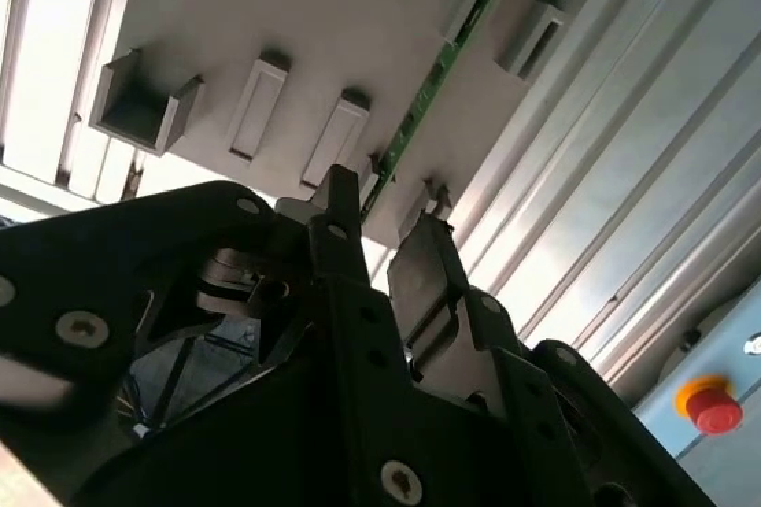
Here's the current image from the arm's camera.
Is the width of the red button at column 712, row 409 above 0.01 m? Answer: yes
